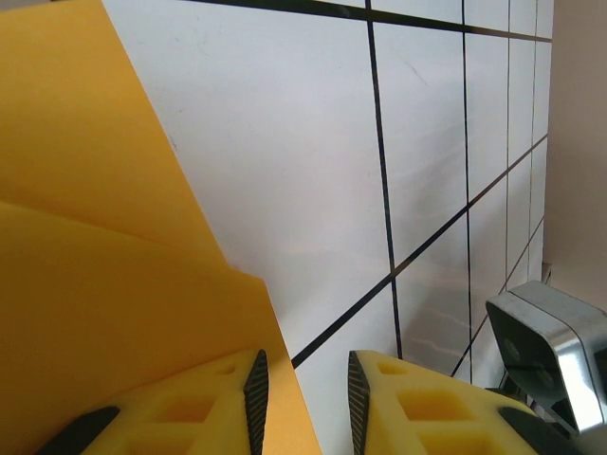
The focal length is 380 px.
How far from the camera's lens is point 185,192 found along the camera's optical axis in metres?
0.080

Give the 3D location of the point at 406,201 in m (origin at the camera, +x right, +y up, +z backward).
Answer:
(0.046, 0.012, -0.165)

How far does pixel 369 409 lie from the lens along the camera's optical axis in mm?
68

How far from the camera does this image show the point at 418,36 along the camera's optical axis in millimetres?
161

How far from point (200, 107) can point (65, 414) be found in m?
0.064

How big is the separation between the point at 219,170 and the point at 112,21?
35mm

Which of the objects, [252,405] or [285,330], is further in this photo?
[285,330]

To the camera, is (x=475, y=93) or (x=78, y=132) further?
(x=475, y=93)

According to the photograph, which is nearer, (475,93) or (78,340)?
(78,340)

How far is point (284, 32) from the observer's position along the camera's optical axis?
100 mm

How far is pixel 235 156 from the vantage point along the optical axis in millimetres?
91

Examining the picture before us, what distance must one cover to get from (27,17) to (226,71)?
0.039 meters

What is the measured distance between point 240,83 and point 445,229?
15.1 cm

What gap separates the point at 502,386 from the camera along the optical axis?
1.217 ft

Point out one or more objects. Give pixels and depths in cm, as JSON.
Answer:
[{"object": "metal bracket", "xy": [550, 350], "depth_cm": 12.4}]

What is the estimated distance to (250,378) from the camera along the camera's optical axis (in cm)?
7.6

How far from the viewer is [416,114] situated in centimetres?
16.5

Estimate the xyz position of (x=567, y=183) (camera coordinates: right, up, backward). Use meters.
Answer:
(0.351, 0.061, -0.490)
